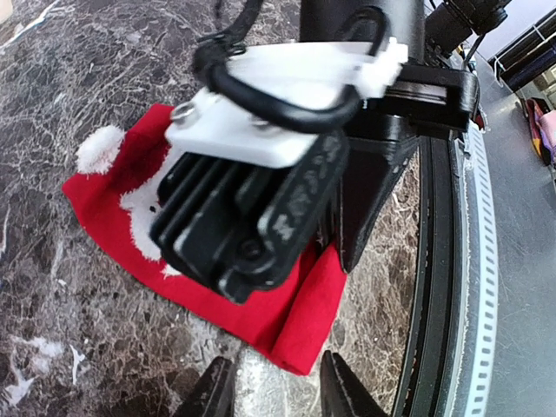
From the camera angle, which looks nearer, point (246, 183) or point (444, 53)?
point (246, 183)

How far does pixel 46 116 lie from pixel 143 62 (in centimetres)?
7.0

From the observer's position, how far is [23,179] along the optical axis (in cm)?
11.5

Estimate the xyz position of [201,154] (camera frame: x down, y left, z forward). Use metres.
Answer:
(-0.012, 0.015, 0.064)

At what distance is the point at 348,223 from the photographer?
127 millimetres

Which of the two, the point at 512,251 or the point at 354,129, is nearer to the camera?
the point at 354,129

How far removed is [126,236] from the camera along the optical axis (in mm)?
128

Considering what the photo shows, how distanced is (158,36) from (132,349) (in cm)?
19.6

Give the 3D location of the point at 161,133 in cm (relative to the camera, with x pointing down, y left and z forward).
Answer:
(-4.1, 5.9, 14.8)

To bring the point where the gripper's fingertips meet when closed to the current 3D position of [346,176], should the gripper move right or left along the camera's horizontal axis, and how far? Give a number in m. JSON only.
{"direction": "right", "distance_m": 0.027}

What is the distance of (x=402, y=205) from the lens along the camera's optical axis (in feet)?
0.679

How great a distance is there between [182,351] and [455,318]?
200 millimetres

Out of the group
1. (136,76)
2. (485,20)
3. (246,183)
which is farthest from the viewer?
(485,20)

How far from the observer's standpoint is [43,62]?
13.6cm

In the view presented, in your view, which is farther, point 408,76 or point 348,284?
point 348,284

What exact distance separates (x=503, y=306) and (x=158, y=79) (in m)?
0.351

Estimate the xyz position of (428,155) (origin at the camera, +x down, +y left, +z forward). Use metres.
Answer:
(-0.051, -0.146, 0.247)

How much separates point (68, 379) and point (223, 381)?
0.086 meters

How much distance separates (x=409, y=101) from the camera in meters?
0.092

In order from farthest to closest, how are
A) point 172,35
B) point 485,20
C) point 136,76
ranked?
1. point 485,20
2. point 172,35
3. point 136,76

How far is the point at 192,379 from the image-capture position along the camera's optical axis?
0.119m

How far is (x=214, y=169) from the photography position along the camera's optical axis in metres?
0.061

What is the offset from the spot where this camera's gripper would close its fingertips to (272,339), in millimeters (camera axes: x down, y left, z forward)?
(10, 1, 43)

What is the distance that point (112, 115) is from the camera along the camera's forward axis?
0.145 m

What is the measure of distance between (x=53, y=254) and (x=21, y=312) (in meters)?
0.032

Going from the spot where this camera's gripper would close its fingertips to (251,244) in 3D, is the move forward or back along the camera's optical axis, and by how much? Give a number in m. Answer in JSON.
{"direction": "back", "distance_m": 0.033}

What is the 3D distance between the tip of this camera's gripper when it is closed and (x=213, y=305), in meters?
0.049
